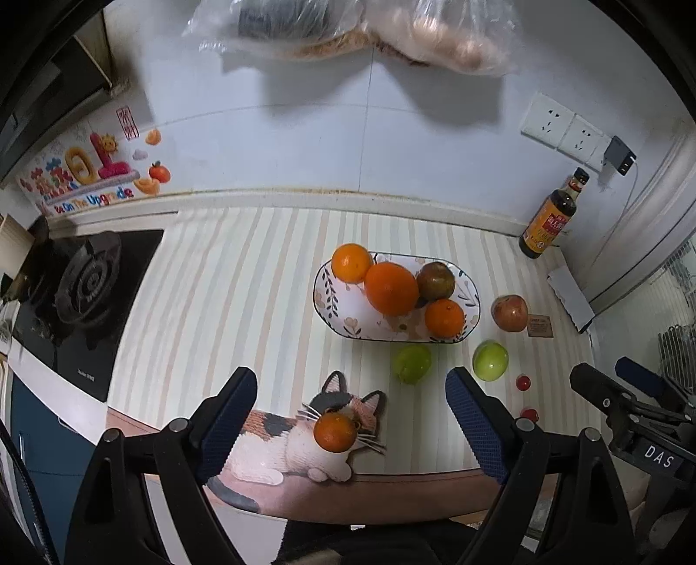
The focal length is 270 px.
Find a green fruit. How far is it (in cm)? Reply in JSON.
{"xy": [412, 361], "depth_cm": 33.8}
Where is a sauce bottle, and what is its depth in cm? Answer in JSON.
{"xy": [559, 207], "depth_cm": 37.5}
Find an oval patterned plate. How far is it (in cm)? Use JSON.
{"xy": [342, 304], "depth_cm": 41.7}
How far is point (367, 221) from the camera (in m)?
0.514
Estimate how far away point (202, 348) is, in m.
0.374
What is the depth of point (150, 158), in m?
0.386
